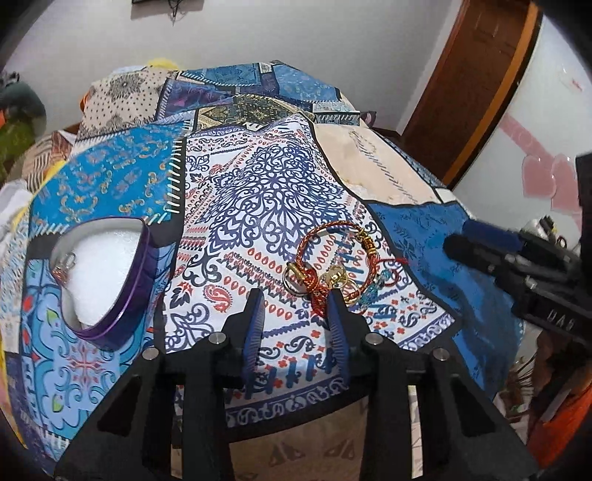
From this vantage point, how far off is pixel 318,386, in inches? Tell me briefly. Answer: The distance between the lens and pixel 318,386 is 3.6in.
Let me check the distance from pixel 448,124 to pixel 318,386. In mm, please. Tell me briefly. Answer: A string stretched from pixel 448,124 to pixel 318,386 would measure 2012mm.
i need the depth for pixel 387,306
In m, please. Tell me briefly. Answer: Measured from the camera, pixel 387,306 is 0.132m away.
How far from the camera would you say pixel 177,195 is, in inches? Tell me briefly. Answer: Pixel 177,195 has a depth from the camera of 8.2in.
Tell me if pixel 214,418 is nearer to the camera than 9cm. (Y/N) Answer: Y.
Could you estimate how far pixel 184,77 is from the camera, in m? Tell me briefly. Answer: Seen from the camera, pixel 184,77 lies at a depth of 0.465m.
